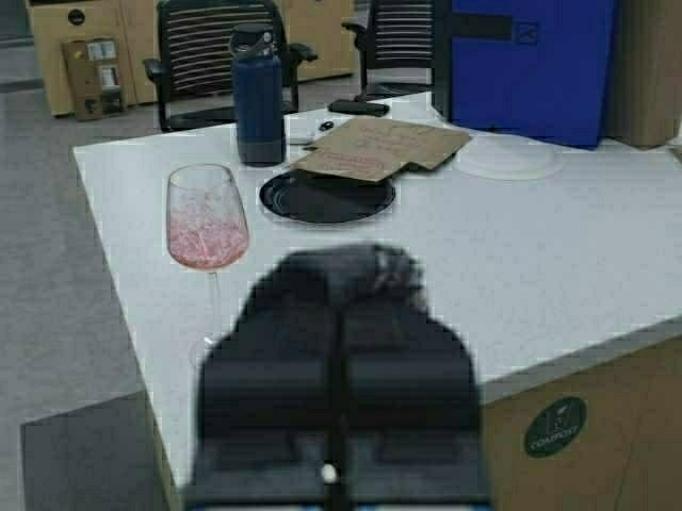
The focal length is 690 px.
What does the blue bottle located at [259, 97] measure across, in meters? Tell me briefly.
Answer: Edge to edge, the blue bottle located at [259, 97] spans 0.081 m.
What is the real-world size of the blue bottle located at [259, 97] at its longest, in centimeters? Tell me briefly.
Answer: Taking its longest dimension, the blue bottle located at [259, 97] measures about 23.9 cm.
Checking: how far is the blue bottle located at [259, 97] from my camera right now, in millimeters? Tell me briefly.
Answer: The blue bottle located at [259, 97] has a depth from the camera of 1152 mm.
